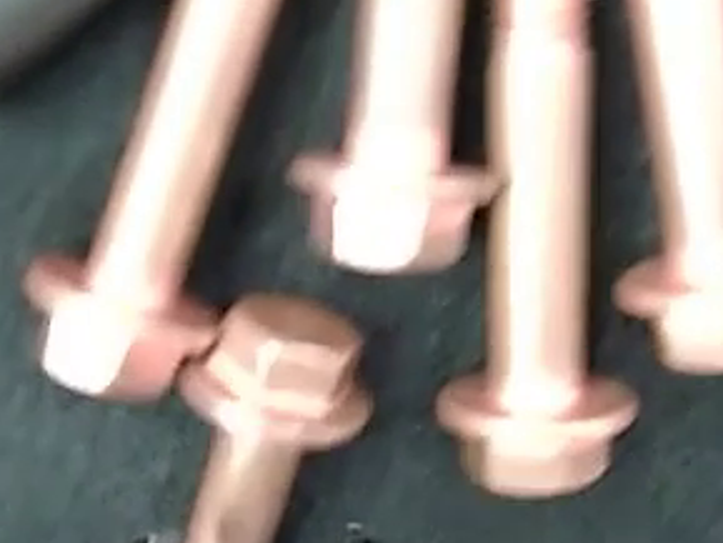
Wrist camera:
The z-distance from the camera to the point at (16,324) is 5.5 inches.
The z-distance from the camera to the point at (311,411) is 5.3 inches.
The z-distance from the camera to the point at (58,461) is 5.7 inches.
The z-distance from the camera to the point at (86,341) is 5.1 inches.
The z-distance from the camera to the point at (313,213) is 5.4 inches.
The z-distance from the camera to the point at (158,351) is 5.2 inches.
